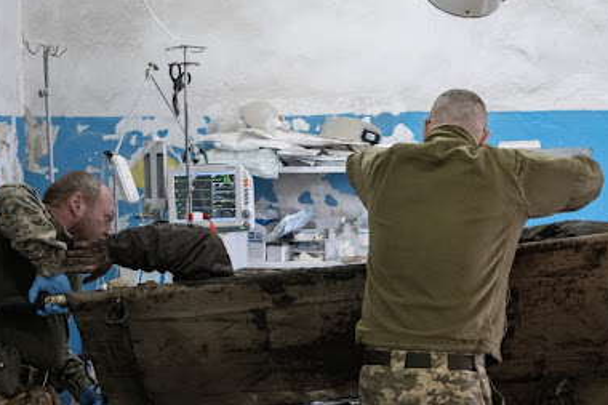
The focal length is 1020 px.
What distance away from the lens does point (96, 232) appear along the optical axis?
11.1ft

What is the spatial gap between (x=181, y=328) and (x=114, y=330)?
0.19 m

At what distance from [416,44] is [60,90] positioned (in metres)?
1.83

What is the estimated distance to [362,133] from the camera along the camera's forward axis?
487 centimetres

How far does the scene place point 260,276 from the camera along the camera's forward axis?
2.82m

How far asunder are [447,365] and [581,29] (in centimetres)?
284

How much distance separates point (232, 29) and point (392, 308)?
2.93 m

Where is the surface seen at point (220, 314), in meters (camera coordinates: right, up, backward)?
(-0.23, -0.31, -2.83)

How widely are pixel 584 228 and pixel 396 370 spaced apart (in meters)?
0.74

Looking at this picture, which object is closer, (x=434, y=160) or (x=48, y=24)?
(x=434, y=160)

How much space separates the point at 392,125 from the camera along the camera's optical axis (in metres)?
5.06

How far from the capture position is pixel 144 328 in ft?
9.36

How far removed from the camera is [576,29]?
192 inches

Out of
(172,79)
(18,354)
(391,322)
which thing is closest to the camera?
(391,322)

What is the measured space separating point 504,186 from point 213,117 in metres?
2.90

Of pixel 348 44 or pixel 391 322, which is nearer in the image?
pixel 391 322

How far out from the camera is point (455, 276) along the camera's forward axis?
249 cm

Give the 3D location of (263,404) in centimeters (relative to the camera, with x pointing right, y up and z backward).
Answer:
(-11, -57, -288)

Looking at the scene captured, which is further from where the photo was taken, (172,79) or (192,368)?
(172,79)

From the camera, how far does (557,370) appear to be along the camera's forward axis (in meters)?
2.76

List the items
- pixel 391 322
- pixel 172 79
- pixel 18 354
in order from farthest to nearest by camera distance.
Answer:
pixel 172 79 > pixel 18 354 > pixel 391 322

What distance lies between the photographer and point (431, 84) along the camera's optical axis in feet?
16.5

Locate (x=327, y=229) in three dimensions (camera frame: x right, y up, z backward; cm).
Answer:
(12, -14, -507)
